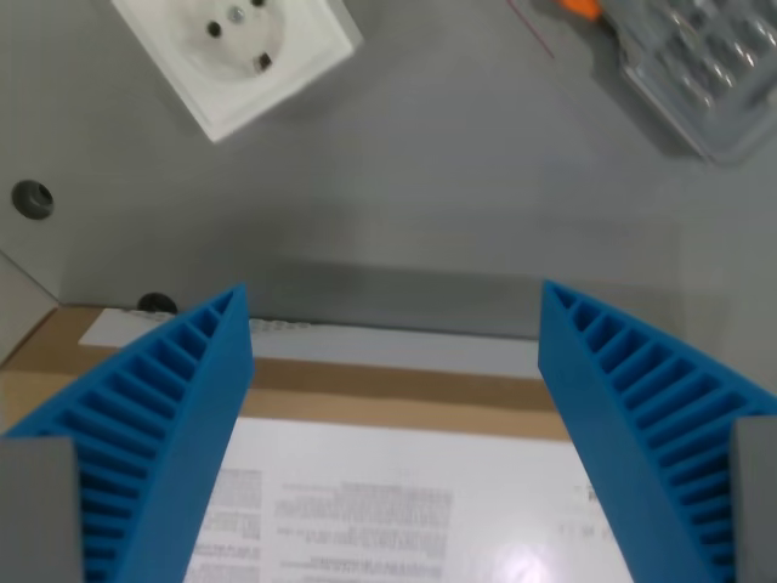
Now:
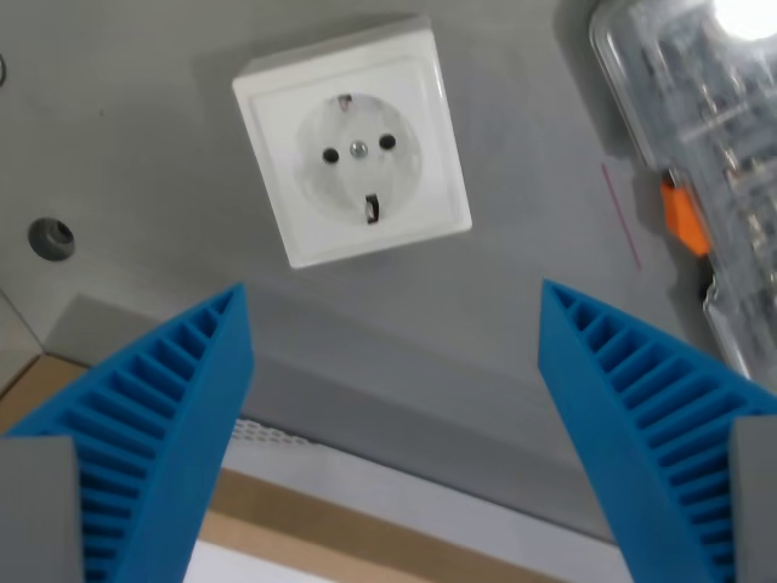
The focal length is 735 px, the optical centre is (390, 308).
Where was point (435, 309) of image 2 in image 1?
[378, 160]
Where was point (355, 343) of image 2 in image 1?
[319, 216]
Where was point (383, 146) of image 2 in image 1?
[255, 3]
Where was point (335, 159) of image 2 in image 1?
[219, 31]
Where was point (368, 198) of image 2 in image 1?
[258, 56]
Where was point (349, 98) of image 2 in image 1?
out of view
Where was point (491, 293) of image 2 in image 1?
[423, 128]
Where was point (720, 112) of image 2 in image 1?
out of view
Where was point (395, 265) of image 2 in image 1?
[327, 129]
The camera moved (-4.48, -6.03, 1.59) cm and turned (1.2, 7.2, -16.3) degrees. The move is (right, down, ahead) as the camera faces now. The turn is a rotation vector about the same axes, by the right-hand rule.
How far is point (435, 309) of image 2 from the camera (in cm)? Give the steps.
Same point in image 1: (378, 160)
Lens distortion: small
Without the rotation = (378, 160) rotated by (-1.2, -7.2, 16.3) degrees = (327, 164)
Parallax in y = 164 - 309 = -145 px
Pixels from centre = 164 - 308 = -144 px
Depth = (focal length × move down - pixels from centre × move ahead) / parallax = (735 × (-6.03) - (-144) × 1.59) / (-145) = (-4432.05 - (-228.96)) / (-145) = -4203.09 / (-145) = 29.0 cm
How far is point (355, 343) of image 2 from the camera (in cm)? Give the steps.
Same point in image 1: (319, 216)
Lens distortion: small
Without the rotation = (319, 216) rotated by (-1.2, -7.2, 16.3) degrees = (253, 200)
Parallax in y = 200 - 343 = -143 px
Pixels from centre = 200 - 308 = -108 px
Depth = (focal length × move down - pixels from centre × move ahead) / parallax = (735 × (-6.03) - (-108) × 1.59) / (-143) = (-4432.05 - (-171.72)) / (-143) = -4260.33 / (-143) = 29.8 cm
